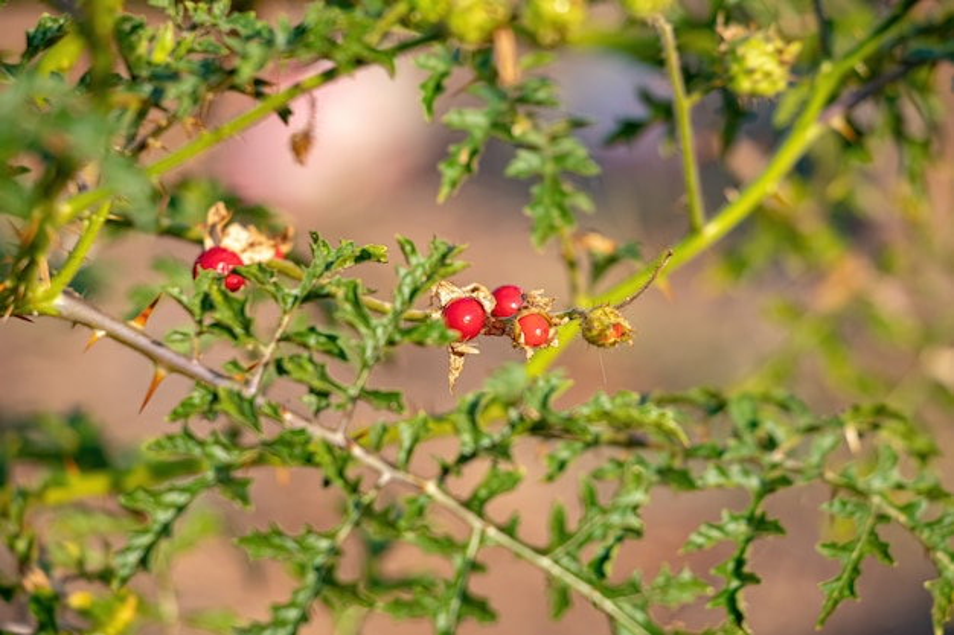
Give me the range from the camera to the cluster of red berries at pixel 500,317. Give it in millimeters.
521 mm.

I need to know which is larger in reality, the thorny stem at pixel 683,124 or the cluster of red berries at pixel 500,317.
The thorny stem.

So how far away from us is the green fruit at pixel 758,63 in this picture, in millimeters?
610 mm.

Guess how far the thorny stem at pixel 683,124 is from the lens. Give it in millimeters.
605 mm.

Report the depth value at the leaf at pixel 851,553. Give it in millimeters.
544 mm.

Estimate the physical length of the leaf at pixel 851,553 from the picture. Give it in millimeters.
40 mm.

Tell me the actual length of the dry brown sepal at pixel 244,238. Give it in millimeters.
26 mm.

